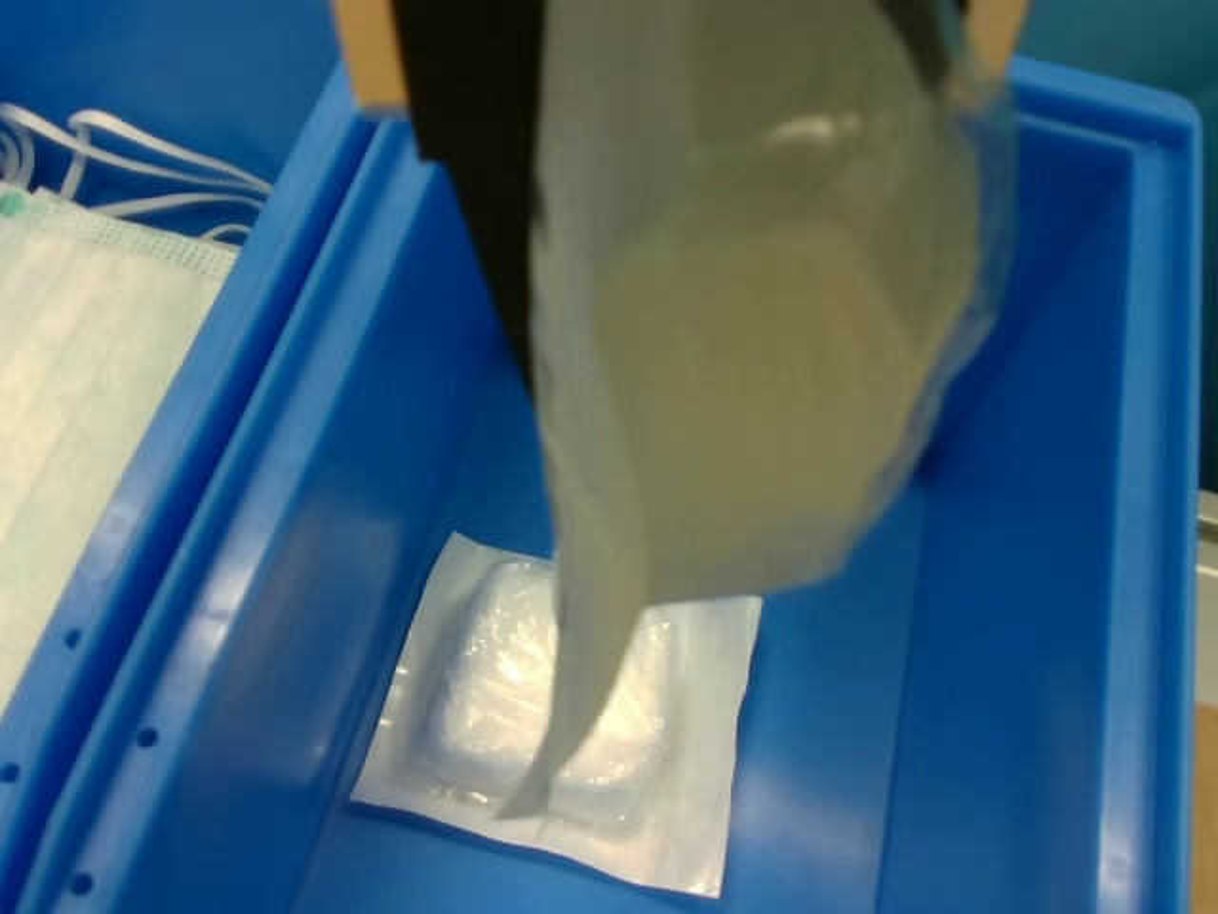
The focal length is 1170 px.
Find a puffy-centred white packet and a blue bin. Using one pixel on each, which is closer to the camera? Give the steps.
Puffy-centred white packet: at (640, 800), depth ≈ 26.6 cm
Blue bin: at (58, 699), depth ≈ 16.3 cm
Compare the depths: 16.3 < 26.6
Closer to the camera: blue bin
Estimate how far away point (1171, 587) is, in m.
0.187
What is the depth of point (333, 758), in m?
0.258
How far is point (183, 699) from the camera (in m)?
0.168
